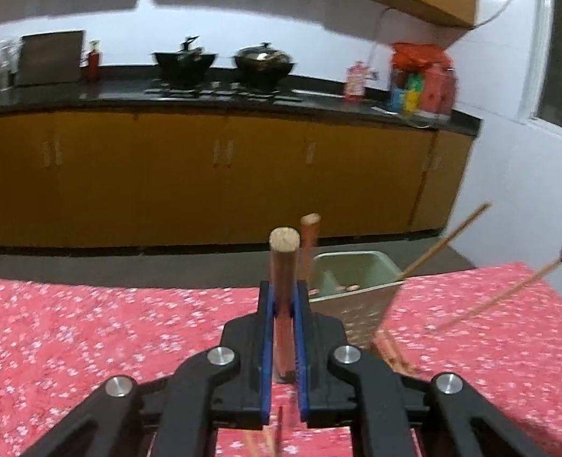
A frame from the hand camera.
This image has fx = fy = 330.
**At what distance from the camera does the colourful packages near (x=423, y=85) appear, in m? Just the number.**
1.82

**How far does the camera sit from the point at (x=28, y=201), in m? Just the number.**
1.20

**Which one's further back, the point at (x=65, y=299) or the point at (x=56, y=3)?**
point at (x=56, y=3)

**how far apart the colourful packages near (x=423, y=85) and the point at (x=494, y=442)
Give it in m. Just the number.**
2.18

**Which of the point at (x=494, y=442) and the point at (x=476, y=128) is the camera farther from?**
point at (x=476, y=128)

